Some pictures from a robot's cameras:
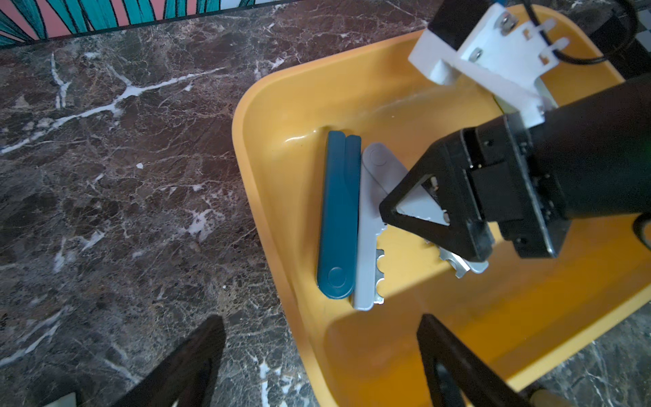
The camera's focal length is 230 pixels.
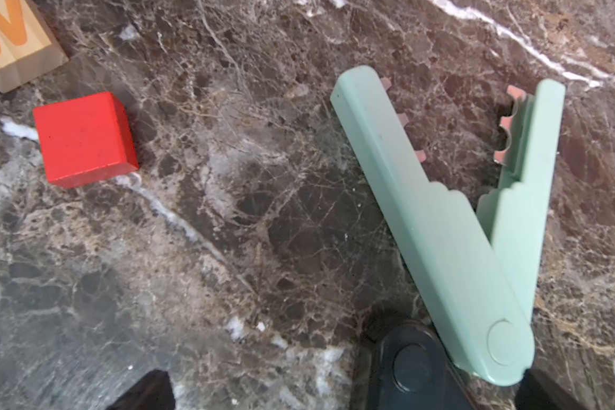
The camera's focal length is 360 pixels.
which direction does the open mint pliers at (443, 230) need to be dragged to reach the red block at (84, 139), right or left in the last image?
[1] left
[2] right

[1] left

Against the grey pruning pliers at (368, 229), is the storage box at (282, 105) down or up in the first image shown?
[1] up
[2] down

[1] up

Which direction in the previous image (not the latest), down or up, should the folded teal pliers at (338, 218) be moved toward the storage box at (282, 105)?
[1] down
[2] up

[2] up

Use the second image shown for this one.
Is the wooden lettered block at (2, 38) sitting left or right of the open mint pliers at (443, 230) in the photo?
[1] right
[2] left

[2] left

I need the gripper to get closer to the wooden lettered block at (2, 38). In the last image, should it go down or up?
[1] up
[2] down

[1] up

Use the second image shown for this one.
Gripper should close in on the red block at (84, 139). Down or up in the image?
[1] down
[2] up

[2] up

